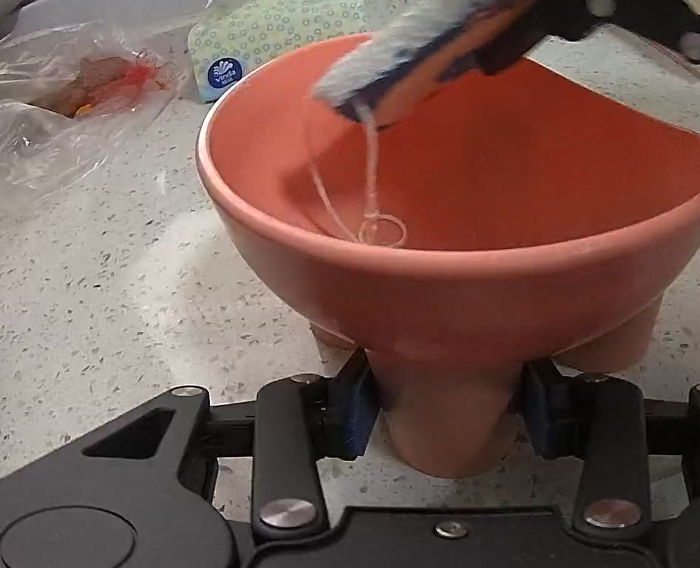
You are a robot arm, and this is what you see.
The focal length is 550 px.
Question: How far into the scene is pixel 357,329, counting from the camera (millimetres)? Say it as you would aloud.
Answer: One hundred seven millimetres

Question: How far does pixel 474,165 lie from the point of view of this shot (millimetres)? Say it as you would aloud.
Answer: One hundred ninety-six millimetres

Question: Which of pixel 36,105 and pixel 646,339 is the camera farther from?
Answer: Pixel 36,105

